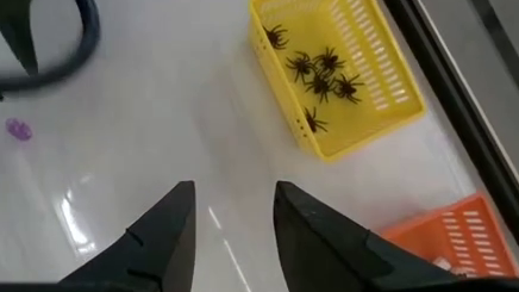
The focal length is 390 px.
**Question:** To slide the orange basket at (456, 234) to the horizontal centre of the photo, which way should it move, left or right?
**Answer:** left

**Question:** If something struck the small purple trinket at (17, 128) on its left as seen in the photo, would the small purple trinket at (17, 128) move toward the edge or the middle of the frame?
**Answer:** the middle

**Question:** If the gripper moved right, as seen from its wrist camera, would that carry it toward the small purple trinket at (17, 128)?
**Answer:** no

